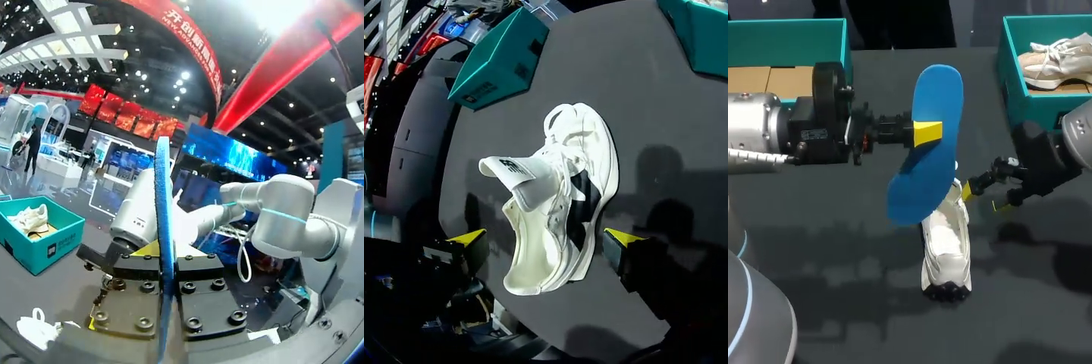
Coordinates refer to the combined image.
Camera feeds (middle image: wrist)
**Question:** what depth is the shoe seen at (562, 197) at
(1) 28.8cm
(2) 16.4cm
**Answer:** (2) 16.4cm

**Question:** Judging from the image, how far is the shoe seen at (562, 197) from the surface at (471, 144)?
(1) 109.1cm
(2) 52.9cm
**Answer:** (2) 52.9cm

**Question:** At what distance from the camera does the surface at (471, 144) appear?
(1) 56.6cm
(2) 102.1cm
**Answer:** (1) 56.6cm

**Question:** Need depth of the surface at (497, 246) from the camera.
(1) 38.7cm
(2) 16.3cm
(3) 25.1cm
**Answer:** (1) 38.7cm

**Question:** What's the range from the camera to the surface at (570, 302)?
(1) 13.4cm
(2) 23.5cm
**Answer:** (2) 23.5cm

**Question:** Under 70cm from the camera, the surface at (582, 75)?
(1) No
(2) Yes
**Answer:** (2) Yes

